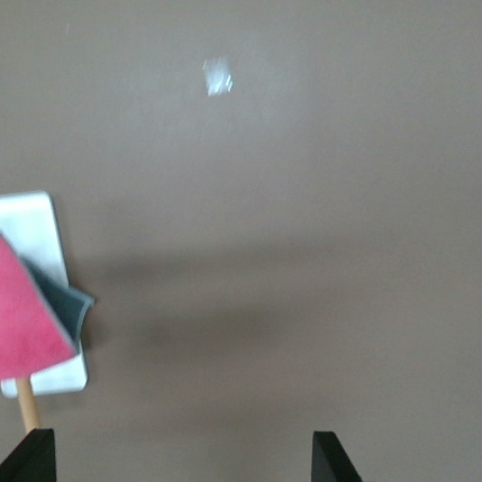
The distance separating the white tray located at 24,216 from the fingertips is 40.4 cm.
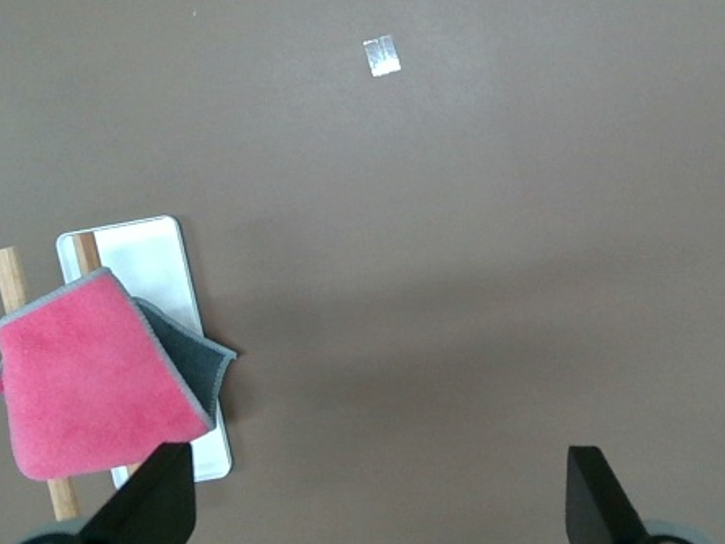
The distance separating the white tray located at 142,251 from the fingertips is 44.8 cm.
